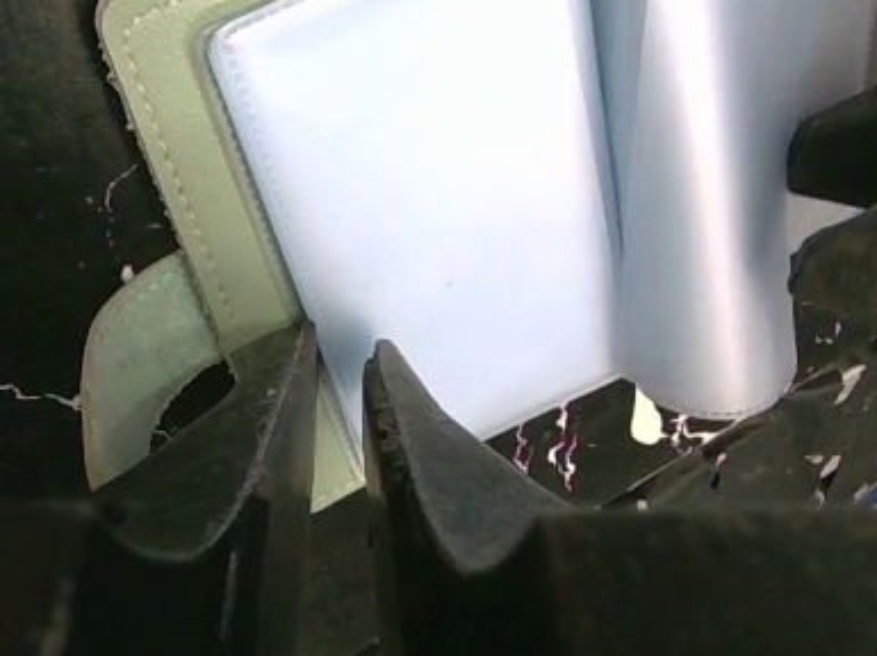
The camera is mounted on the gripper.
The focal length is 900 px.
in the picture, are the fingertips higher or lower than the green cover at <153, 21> lower
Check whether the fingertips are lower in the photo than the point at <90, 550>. no
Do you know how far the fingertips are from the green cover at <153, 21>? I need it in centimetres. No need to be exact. 6 centimetres
